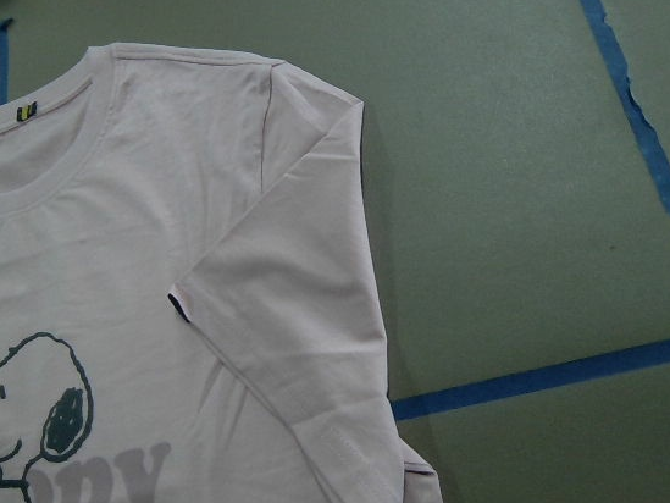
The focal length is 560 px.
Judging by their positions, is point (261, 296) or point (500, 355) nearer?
point (500, 355)

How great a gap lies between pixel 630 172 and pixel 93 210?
1.045 ft

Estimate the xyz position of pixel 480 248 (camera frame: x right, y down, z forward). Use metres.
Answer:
(0.075, -0.002, 0.291)

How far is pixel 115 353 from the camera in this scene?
33.7 cm

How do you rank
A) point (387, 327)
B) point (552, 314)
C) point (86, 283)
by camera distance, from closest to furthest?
point (552, 314) → point (387, 327) → point (86, 283)

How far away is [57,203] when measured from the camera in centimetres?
38.0

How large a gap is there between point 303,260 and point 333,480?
11.3 cm

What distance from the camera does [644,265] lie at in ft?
0.870

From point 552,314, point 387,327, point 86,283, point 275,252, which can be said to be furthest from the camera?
point 86,283

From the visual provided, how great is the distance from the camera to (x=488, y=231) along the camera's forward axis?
292mm

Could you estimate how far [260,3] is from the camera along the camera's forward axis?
378mm

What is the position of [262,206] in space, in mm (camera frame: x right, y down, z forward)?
(-42, -26, 329)

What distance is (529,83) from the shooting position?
0.307m

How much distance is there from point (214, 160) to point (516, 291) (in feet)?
0.644

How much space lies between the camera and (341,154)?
1.057ft

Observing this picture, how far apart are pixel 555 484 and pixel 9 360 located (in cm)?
32.2

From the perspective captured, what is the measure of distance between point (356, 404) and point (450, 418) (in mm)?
46

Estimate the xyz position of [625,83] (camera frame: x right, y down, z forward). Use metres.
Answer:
(0.153, -0.088, 0.291)

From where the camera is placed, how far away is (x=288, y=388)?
0.966ft

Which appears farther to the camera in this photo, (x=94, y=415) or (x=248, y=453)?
(x=94, y=415)

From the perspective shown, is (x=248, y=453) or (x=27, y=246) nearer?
(x=248, y=453)

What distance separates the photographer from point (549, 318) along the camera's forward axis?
272mm
